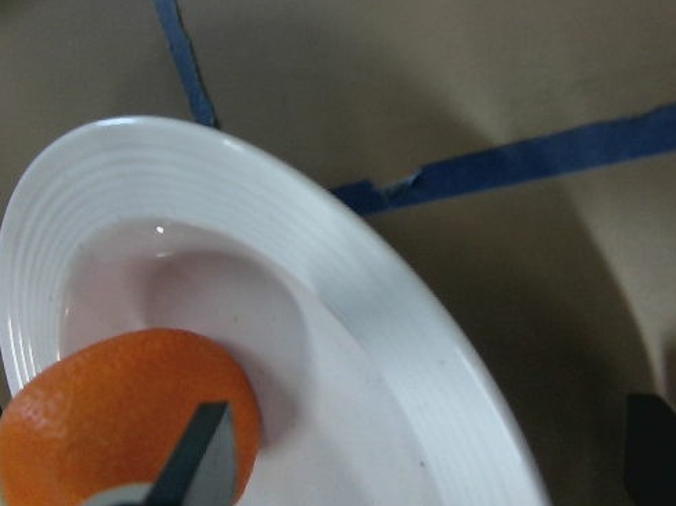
To line the hand up with the orange near x=96, y=423, how far left or right, and how far up or down?
(A) 8.4 centimetres to the right, then 0.5 centimetres down
(B) 8.4 centimetres to the left, then 0.5 centimetres down
Answer: (B)
